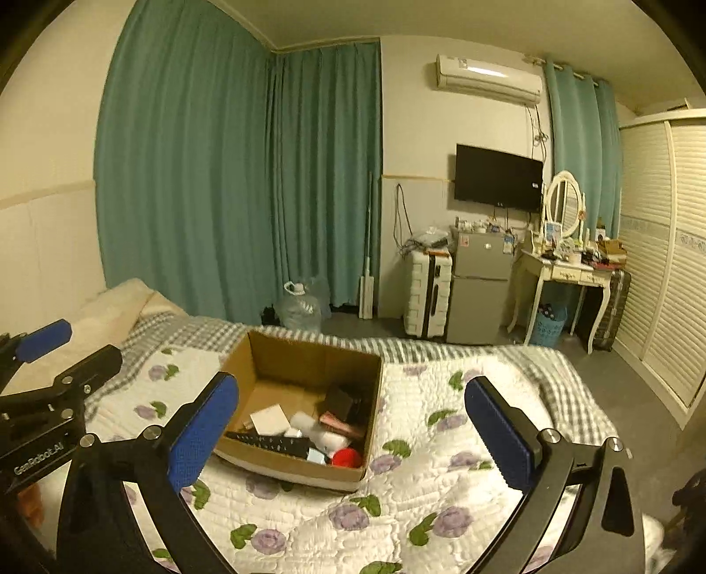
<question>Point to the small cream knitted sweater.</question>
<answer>I can't see the small cream knitted sweater here.</answer>
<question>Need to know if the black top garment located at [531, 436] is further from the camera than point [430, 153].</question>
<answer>I don't see a black top garment.</answer>
